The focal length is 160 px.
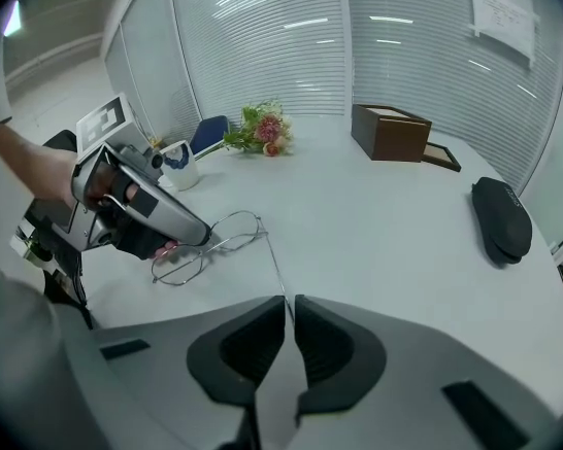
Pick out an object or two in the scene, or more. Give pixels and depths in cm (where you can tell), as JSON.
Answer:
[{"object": "lenses", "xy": [207, 247]}, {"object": "brown box", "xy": [391, 130], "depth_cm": 23.5}]

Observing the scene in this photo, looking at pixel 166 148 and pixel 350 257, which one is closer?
pixel 350 257

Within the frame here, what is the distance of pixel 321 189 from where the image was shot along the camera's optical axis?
0.239 m

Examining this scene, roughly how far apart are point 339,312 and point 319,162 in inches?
11.68

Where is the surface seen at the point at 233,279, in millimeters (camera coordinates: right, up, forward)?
(-50, -57, 155)

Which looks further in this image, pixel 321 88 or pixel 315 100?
pixel 315 100

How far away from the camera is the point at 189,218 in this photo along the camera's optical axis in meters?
0.129

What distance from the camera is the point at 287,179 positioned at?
0.274 metres

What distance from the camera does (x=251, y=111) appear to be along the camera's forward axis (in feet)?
1.179

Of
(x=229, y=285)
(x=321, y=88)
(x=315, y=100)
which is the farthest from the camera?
(x=315, y=100)

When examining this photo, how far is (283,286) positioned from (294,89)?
890 millimetres

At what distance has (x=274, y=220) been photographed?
205 millimetres

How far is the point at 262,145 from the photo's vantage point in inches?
14.39

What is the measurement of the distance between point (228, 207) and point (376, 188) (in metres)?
0.240

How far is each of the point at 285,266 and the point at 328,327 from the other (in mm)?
89

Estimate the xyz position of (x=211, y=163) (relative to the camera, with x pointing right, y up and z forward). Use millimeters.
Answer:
(-198, 174, 407)

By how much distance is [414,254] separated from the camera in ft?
0.446

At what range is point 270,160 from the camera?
13.72 inches
